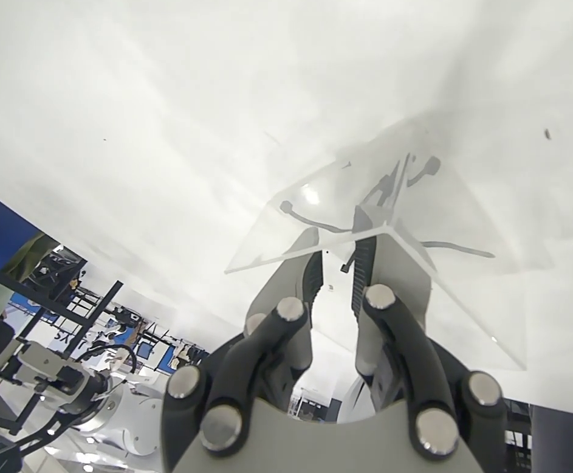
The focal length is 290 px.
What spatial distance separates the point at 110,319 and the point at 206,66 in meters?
5.36

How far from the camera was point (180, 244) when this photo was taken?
254 millimetres

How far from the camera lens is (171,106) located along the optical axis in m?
0.12

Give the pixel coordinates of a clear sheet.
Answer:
(462, 216)

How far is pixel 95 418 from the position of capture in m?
0.39

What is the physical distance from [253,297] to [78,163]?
0.18m

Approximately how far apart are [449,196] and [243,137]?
3.07 inches

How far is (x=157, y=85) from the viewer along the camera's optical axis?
11.1cm

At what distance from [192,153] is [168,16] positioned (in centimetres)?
5.9

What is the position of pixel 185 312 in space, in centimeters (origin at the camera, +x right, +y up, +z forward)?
(-17.4, -13.7, 54.1)

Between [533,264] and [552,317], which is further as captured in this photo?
[552,317]

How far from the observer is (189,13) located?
0.269 ft

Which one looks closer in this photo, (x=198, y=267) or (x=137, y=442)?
(x=198, y=267)

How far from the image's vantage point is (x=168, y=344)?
4.46 metres

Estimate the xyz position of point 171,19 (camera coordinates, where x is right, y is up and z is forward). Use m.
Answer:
(-0.033, 0.063, 0.086)

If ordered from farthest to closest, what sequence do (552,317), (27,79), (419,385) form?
(27,79) → (552,317) → (419,385)

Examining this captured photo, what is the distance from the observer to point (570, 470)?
15.94 inches

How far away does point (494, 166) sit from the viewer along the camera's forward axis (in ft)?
0.26
